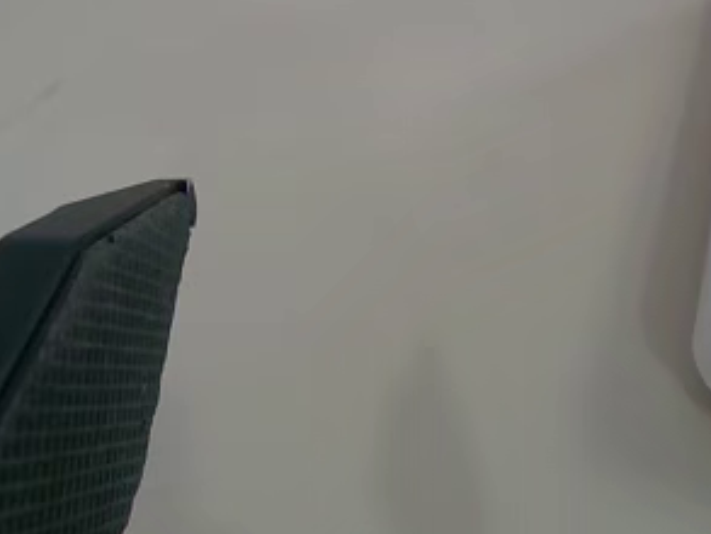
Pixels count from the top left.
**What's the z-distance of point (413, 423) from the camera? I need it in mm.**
178

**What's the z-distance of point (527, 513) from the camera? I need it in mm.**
168

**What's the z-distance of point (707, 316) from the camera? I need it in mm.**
170

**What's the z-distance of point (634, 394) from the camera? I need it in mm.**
181

